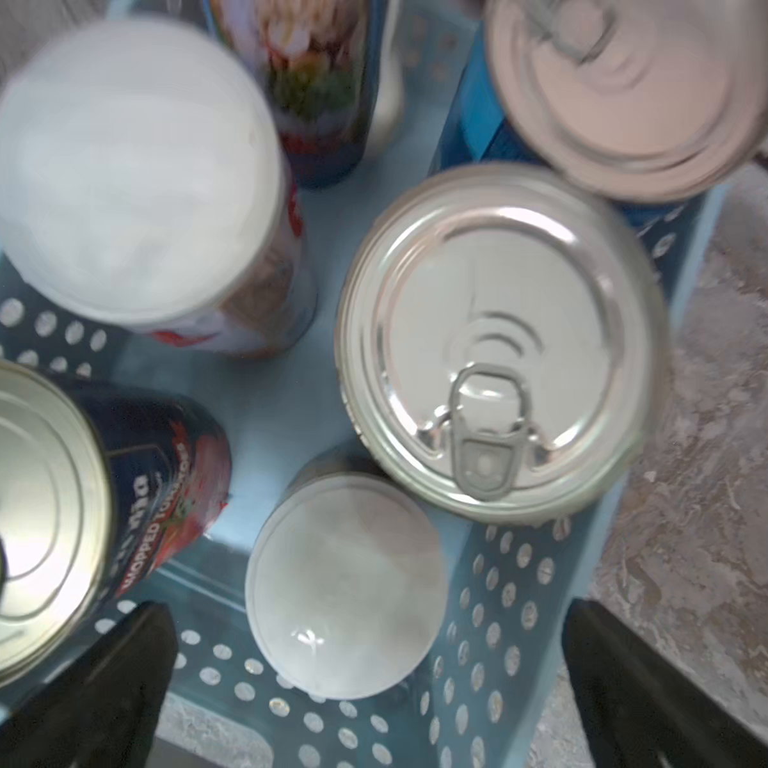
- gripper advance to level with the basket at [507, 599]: 4.6 cm
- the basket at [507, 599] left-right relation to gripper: right
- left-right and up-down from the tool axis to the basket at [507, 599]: right 4.9 cm; down 5.2 cm
